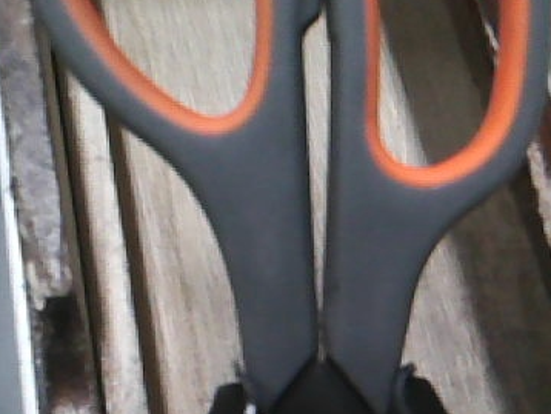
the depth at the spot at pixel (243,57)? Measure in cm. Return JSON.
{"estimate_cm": 24.0}
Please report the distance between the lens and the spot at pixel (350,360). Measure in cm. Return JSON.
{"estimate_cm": 12.0}
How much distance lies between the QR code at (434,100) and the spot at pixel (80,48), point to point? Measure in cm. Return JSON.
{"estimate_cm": null}
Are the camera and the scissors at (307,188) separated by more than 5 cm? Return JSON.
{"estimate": true}
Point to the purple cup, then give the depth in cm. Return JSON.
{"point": null, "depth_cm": null}
